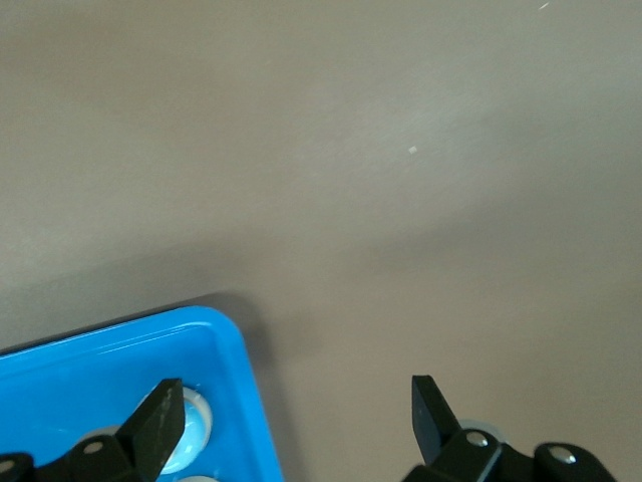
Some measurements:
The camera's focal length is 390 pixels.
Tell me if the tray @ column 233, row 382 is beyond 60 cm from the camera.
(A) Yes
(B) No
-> (B)
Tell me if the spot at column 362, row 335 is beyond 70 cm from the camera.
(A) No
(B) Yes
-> (A)
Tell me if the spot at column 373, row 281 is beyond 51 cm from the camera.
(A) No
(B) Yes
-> (A)
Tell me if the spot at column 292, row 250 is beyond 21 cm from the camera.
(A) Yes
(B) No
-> (A)
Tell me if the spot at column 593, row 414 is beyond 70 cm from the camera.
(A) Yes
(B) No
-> (B)
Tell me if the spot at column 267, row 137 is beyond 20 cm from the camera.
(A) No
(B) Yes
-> (B)
